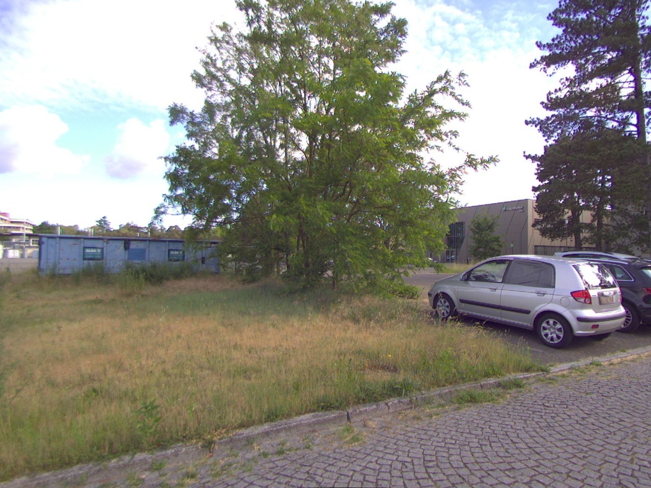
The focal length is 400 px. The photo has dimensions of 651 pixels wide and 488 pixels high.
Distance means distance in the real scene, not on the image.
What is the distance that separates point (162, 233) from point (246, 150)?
8.00 metres

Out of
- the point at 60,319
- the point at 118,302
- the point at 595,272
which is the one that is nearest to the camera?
the point at 595,272

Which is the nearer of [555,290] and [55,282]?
[555,290]

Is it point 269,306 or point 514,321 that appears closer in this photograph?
point 514,321

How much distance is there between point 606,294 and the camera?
6.58m

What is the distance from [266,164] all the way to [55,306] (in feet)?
19.2

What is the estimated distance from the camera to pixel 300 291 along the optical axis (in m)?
10.2

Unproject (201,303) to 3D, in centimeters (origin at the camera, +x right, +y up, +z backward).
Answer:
(-288, -133, -947)

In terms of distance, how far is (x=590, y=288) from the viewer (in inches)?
253

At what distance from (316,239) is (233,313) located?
3595 millimetres

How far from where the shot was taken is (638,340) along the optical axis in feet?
23.0

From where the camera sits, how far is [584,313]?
629 cm

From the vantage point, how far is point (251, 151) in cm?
1259

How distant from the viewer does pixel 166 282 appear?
13145mm

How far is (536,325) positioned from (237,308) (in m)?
6.04

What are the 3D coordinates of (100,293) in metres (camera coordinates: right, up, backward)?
(-6.19, -1.33, -11.35)

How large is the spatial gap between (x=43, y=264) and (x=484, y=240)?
4770 cm

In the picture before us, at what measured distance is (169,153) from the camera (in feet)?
44.6

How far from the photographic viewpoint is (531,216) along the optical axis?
52642mm

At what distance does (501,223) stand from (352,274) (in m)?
63.1

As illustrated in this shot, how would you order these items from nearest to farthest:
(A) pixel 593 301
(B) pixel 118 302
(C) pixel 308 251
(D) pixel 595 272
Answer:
1. (A) pixel 593 301
2. (D) pixel 595 272
3. (B) pixel 118 302
4. (C) pixel 308 251

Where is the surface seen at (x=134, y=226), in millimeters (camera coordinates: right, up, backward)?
(-8242, 721, -17775)

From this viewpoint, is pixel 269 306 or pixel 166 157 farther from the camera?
pixel 166 157
